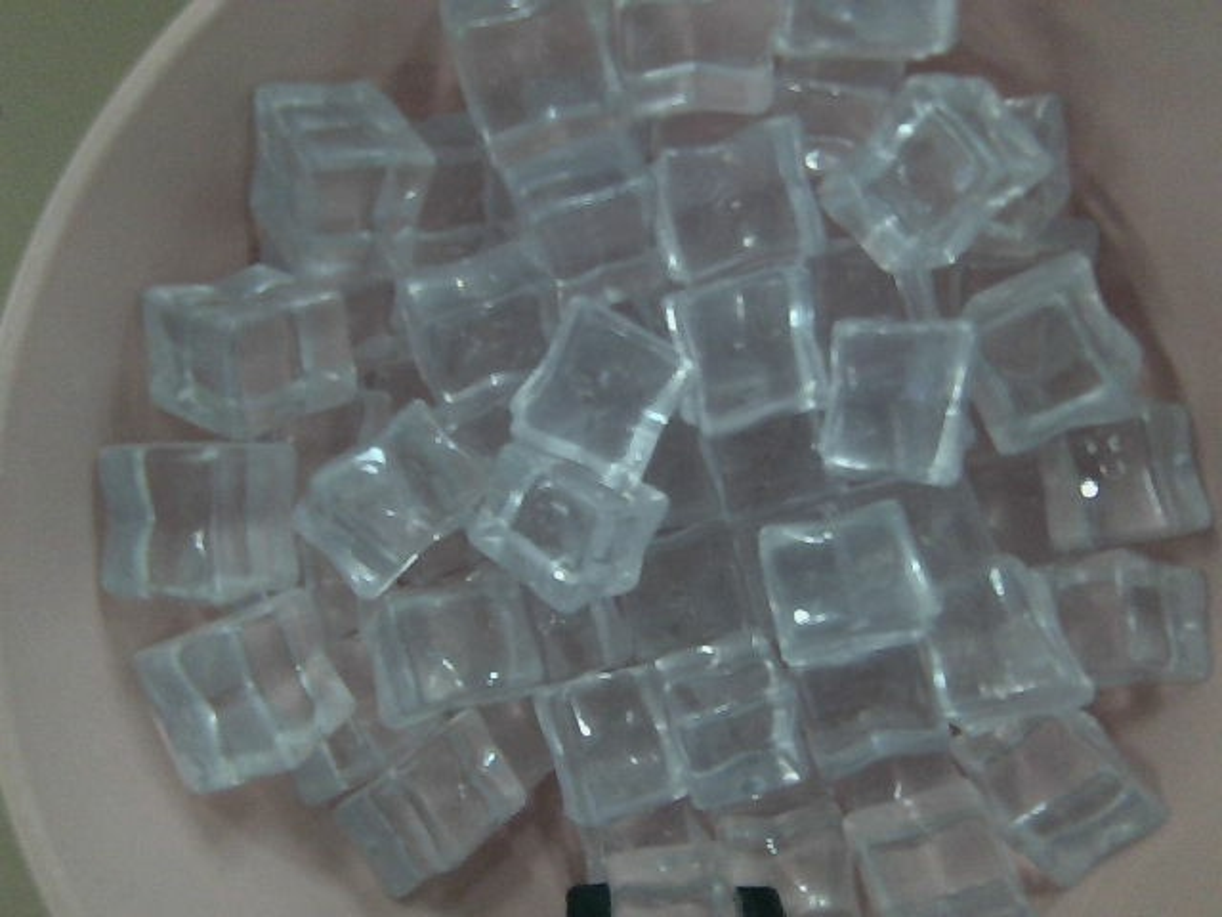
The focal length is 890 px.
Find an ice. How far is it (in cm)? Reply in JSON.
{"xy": [197, 511], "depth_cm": 13.4}
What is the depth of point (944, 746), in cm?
15.4
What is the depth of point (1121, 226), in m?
0.15
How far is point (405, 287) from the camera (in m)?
0.15
